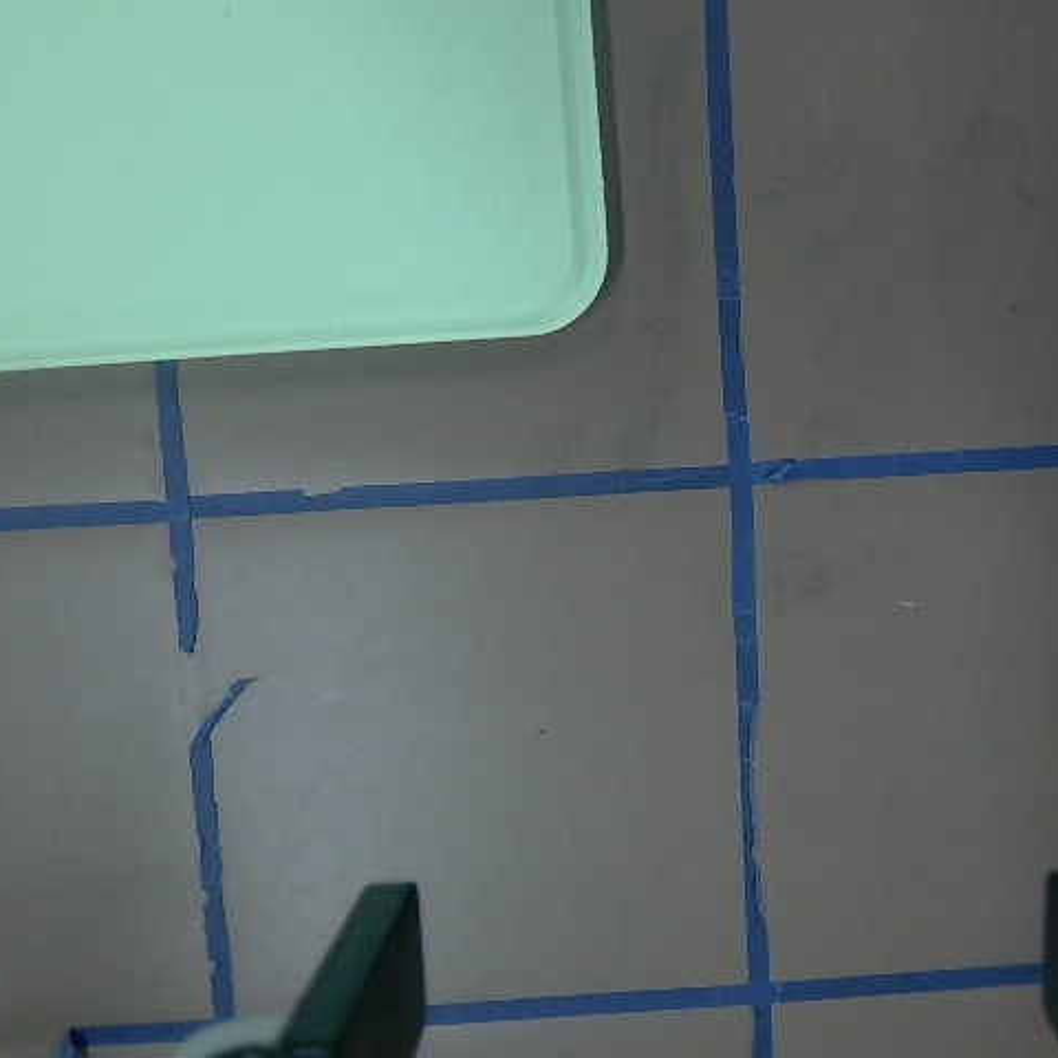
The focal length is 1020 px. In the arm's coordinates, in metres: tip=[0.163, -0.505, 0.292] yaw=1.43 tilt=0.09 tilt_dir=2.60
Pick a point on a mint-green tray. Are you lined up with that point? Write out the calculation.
Mint-green tray: at (250, 179)
Spot straight below the gripper: (660, 648)
Error right in the image ≈ -0.168 m
Error up in the image ≈ 0.202 m
Image right, in the arm's axes = (cos(yaw), sin(yaw)) = (cos(1.43), sin(1.43)) = (0.140, 0.990)
Image up, in the arm's axes = (-sin(yaw), cos(yaw)) = (-0.990, 0.140)
Move = error right × image right + error up × image up = -0.168 × (0.140, 0.990) + 0.202 × (-0.990, 0.140) = (-0.224, -0.138) m
Goal = tip + move = (0.163, -0.505) + (-0.224, -0.138) = (-0.061, -0.643) m
Distance to move = √((-0.224)² + (-0.138)²) = 0.263 m
Lined up (within 0.02 m)? 0.263 ≥ 0.02, so no
